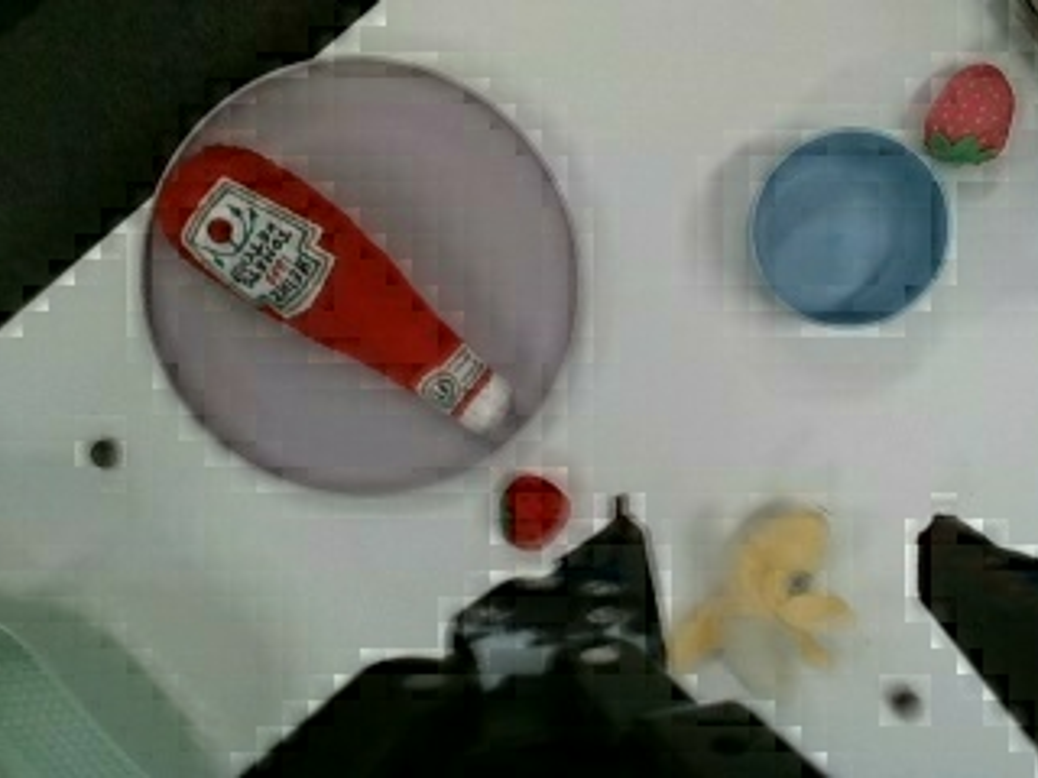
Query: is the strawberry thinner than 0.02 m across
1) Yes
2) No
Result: 2
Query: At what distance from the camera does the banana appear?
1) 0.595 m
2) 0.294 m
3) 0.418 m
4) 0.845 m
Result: 1
